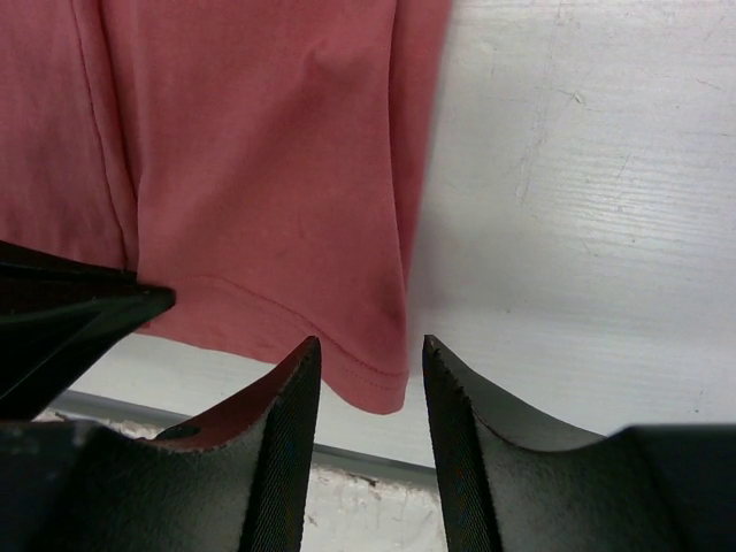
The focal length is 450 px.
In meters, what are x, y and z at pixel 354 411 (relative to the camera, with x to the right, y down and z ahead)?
(-0.011, 0.064, 0.225)

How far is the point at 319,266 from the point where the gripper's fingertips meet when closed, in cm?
4.5

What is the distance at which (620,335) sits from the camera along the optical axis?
177mm

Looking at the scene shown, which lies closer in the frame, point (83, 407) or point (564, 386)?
point (564, 386)

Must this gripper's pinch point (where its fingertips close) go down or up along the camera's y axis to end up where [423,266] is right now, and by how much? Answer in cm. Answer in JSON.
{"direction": "up", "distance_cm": 2.5}

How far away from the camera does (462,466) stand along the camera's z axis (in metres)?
0.081

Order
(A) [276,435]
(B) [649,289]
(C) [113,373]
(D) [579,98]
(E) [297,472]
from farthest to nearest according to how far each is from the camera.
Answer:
(C) [113,373], (B) [649,289], (D) [579,98], (E) [297,472], (A) [276,435]

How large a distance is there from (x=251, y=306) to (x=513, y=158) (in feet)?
0.402

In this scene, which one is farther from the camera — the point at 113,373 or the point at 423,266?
the point at 113,373

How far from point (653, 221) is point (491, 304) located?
6.4cm

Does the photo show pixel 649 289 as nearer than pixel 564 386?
Yes

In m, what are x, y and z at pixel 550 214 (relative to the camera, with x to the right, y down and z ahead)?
(0.062, -0.025, 0.163)

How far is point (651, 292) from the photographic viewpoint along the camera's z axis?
16.7 cm

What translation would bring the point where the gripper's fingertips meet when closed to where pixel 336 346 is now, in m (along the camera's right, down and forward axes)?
(-0.016, 0.009, 0.040)

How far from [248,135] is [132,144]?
0.059 meters

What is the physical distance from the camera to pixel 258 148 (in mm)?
166

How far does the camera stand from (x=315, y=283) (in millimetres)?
183

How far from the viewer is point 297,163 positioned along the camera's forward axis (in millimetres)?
168

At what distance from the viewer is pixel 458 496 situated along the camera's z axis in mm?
87

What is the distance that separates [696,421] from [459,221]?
0.130 m

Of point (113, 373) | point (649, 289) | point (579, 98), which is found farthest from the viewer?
point (113, 373)

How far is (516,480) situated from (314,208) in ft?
0.452

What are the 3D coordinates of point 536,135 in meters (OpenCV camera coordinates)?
(0.054, -0.050, 0.153)

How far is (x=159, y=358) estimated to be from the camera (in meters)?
0.241

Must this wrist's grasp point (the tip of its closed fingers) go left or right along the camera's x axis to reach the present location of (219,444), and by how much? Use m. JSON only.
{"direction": "left", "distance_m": 0.022}

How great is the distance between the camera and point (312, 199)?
0.564 ft

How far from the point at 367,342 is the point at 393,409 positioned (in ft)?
0.114
